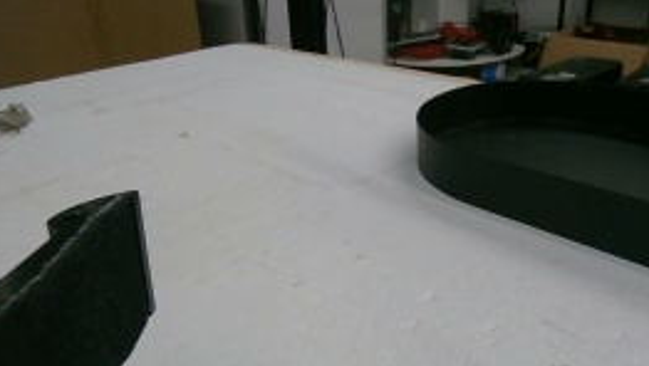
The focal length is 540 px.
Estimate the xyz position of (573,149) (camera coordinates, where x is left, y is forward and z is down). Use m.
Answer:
(-0.160, 0.338, -0.021)

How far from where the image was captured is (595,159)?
0.323 metres

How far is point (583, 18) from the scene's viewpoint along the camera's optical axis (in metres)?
3.115

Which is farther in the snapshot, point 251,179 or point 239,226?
point 251,179

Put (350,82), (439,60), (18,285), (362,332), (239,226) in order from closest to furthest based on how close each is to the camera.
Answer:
(18,285) → (362,332) → (239,226) → (350,82) → (439,60)

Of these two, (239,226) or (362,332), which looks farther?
(239,226)

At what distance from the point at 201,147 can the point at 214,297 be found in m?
0.185

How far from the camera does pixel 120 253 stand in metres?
0.088

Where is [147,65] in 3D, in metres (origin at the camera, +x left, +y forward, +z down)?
(0.214, 0.662, -0.142)

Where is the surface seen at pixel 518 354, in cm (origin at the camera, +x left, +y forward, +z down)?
(-6.6, 17.9, 5.8)

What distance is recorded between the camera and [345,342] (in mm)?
193

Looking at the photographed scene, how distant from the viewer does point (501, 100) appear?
38.6 cm

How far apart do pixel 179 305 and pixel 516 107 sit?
278 millimetres

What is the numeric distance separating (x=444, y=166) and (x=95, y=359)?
0.235m

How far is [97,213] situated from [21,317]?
2.3 centimetres

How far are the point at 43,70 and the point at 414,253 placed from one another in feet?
6.370

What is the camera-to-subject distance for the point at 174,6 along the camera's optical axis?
2.079 meters

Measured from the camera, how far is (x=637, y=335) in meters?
0.181

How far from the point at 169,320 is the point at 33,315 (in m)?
0.156

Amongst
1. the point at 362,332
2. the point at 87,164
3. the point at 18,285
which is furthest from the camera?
the point at 87,164

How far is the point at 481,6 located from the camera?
3.402 meters

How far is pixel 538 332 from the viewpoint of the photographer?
0.187 m

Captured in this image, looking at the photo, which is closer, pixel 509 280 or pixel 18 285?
pixel 18 285
